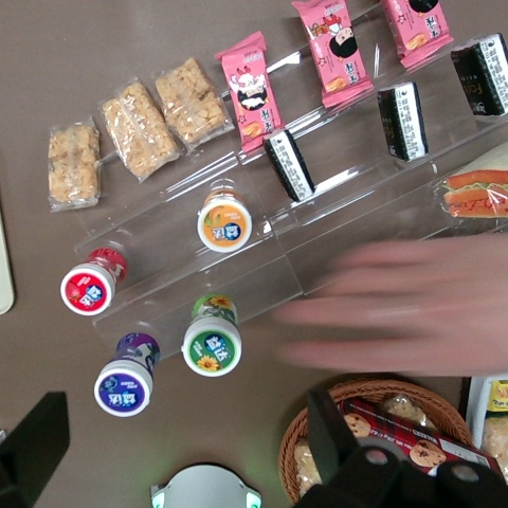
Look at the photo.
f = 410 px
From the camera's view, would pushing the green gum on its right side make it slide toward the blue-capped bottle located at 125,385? yes
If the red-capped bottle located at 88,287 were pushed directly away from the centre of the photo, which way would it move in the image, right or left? left
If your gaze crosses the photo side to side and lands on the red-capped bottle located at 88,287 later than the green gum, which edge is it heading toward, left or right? left
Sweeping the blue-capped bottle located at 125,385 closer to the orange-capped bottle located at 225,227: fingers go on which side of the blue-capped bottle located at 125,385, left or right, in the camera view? left
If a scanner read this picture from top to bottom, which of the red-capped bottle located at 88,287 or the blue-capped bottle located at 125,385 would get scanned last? the blue-capped bottle
